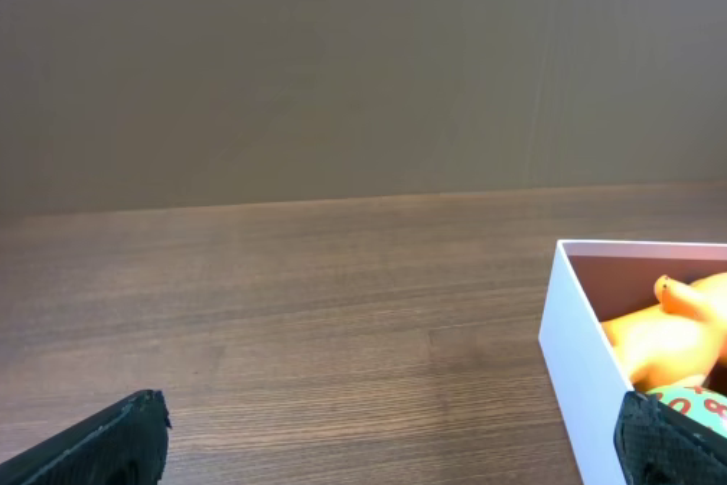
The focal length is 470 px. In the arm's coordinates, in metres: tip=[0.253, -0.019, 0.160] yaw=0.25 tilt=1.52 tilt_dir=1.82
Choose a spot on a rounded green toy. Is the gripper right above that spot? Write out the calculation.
Rounded green toy: at (703, 404)
Where the gripper would land: below the image
Offset right in the image ≈ 0.156 m
Offset up in the image ≈ 0.101 m
Image right, in the arm's axes = (cos(yaw), sin(yaw)) = (cos(0.25), sin(0.25)) = (0.969, 0.247)
Image up, in the arm's axes = (-sin(yaw), cos(yaw)) = (-0.247, 0.969)
Move = offset right × image right + offset up × image up = 0.156 × (0.969, 0.247) + 0.101 × (-0.247, 0.969) = (0.126, 0.136) m
Target = tip + move = (0.253, -0.019) + (0.126, 0.136) = (0.379, 0.117) m
Distance to move = √(0.126² + 0.136²) = 0.185 m
Lined up (within 0.02 m)? 0.185 ≥ 0.02, so no
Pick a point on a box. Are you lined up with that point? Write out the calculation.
Box: at (606, 273)
Where the gripper would land: below the image
Offset right in the image ≈ 0.154 m
Offset up in the image ≈ 0.222 m
Image right, in the arm's axes = (cos(yaw), sin(yaw)) = (cos(0.25), sin(0.25)) = (0.969, 0.247)
Image up, in the arm's axes = (-sin(yaw), cos(yaw)) = (-0.247, 0.969)
Move = offset right × image right + offset up × image up = 0.154 × (0.969, 0.247) + 0.222 × (-0.247, 0.969) = (0.094, 0.253) m
Target = tip + move = (0.253, -0.019) + (0.094, 0.253) = (0.347, 0.234) m
Distance to move = √(0.094² + 0.253²) = 0.270 m
Lined up (within 0.02 m)? 0.270 ≥ 0.02, so no
